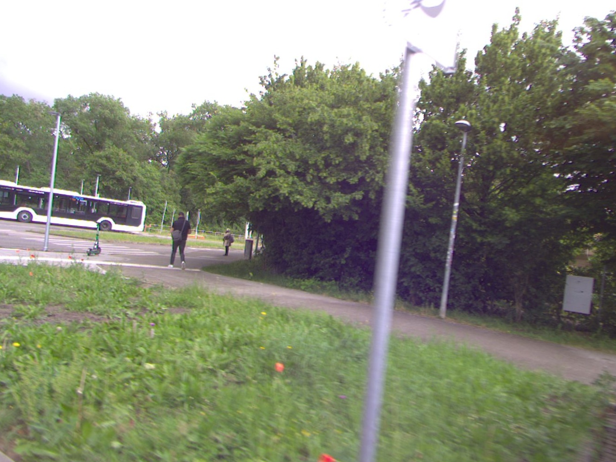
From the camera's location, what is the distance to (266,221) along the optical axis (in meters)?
16.5

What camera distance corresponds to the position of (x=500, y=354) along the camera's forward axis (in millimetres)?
6500

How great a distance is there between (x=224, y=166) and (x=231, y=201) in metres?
4.21

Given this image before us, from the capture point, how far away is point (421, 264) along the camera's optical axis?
10944mm

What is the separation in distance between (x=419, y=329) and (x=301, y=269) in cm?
631

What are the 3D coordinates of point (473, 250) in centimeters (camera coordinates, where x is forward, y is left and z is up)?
(1091, -406, -46)

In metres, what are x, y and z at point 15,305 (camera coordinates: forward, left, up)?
(7.05, 4.10, -1.03)

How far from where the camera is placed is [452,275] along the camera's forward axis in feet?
36.9

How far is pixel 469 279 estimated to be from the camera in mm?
11247

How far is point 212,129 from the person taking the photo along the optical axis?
49.8ft

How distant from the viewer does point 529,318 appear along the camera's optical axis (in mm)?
10166

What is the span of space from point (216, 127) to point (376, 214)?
21.7 ft

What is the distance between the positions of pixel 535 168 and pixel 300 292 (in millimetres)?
6270

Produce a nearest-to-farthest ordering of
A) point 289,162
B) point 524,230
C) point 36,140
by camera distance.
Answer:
point 524,230, point 289,162, point 36,140

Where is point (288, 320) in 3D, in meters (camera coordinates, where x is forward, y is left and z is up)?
(6.80, 0.28, -1.27)

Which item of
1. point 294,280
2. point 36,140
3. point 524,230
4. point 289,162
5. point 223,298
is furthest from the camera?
point 36,140

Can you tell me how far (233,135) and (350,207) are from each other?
4595mm

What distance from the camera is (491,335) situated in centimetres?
819

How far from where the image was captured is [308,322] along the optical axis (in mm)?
6553

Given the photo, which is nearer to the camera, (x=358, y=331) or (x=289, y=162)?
(x=358, y=331)

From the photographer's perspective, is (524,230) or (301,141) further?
(301,141)

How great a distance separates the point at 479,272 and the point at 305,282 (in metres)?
4.70

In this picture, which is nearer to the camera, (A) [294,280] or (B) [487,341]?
(B) [487,341]
